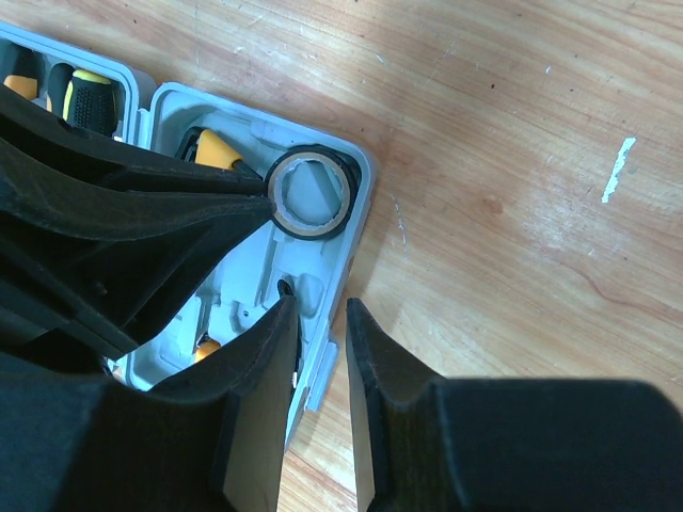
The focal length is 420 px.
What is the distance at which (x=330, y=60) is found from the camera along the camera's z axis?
191 millimetres

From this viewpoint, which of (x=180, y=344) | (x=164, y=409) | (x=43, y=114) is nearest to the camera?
(x=164, y=409)

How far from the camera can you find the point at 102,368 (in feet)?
0.45

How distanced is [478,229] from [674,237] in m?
0.07

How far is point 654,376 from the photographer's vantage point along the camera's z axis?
17.4 cm

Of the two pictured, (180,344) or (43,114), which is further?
(180,344)

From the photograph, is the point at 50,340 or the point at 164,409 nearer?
the point at 164,409

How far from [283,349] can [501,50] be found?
14.4 cm

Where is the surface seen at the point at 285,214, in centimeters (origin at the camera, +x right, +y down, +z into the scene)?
(-2.5, -1.8, 19.8)

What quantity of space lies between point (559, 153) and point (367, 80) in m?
0.09

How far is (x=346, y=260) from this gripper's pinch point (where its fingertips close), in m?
0.05

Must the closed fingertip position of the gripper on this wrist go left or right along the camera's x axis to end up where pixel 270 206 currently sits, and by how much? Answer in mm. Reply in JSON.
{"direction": "left", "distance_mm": 23}

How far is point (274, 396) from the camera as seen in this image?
0.340 feet

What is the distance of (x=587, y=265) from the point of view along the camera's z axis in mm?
173

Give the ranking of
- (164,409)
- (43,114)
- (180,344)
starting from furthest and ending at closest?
(180,344) > (43,114) > (164,409)

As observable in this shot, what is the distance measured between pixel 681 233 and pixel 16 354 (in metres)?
0.23

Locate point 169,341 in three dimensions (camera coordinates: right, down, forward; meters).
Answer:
(-0.110, 0.057, 0.268)

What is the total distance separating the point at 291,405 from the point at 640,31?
0.730 ft

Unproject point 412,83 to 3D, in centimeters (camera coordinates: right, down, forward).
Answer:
(3.2, -7.4, 18.1)

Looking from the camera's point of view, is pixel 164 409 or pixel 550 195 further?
pixel 550 195

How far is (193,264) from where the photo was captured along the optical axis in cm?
16.8

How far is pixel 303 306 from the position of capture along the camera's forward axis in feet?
0.72

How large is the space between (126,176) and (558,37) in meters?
0.16

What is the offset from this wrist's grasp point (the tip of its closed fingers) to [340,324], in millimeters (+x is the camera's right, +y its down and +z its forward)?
(8, 19, 76)

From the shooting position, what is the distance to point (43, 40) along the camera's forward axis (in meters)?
0.22

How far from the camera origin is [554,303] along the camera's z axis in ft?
0.60

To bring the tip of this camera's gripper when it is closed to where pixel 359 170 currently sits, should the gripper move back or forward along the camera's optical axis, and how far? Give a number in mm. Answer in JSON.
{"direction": "forward", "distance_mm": 33}
